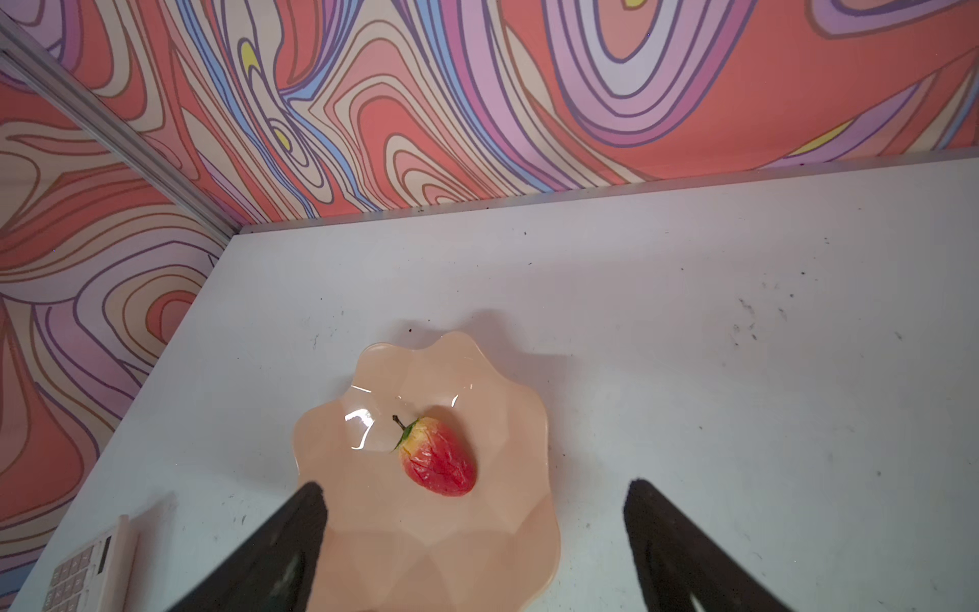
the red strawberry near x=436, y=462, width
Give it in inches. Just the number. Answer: 2.0
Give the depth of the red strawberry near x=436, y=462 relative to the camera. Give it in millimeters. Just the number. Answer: 296
